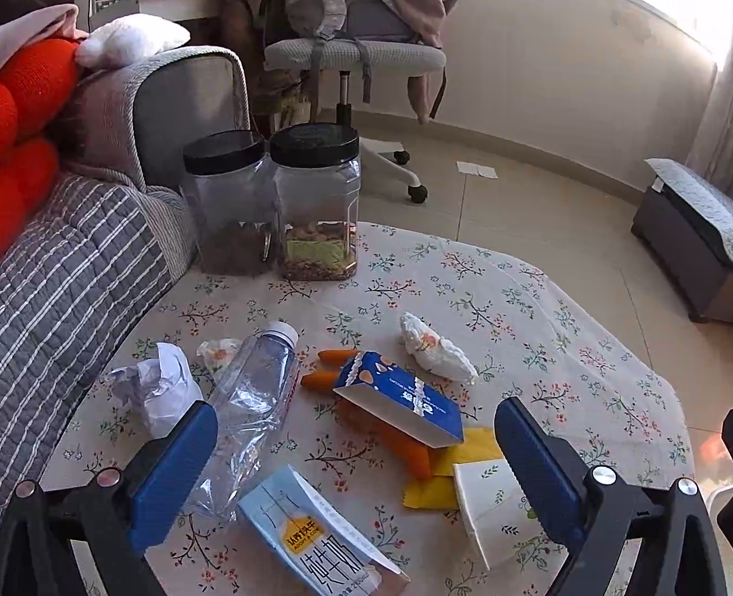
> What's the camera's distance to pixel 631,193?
136.7 cm from the camera.
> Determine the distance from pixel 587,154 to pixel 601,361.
It comes to 153.0 cm.
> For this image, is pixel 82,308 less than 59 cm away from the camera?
yes
